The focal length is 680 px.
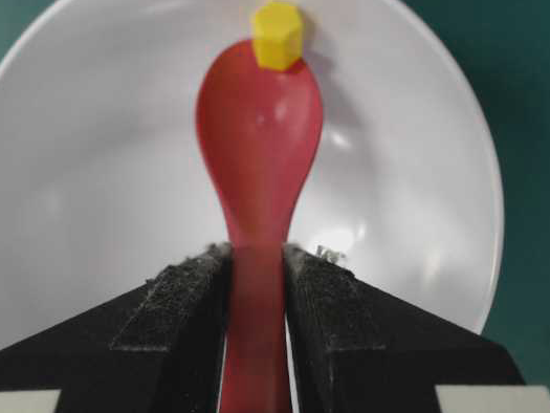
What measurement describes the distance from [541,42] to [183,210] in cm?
14.3

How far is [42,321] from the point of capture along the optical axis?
209 millimetres

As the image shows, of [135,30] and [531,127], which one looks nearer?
[135,30]

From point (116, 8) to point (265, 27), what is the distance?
43mm

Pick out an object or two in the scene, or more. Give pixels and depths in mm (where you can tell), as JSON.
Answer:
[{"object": "bowl", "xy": [62, 183], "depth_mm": 215}, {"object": "spoon", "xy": [258, 130]}, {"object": "block", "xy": [278, 33], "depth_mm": 190}]

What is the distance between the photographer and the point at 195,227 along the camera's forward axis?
24.4 cm

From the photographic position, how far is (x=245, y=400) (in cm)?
14.7

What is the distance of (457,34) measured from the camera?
0.25 meters

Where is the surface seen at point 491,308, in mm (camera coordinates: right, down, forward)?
(79, 37, 249)

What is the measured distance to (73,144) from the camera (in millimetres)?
214

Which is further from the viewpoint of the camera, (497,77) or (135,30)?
(497,77)

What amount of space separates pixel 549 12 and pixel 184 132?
0.454 feet

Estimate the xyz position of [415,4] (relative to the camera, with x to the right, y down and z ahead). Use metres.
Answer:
(0.051, -0.074, 0.252)

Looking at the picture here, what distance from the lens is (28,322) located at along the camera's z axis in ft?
0.67

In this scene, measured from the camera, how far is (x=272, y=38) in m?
0.19

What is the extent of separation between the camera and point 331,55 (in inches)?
8.13

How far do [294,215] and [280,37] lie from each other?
71 millimetres
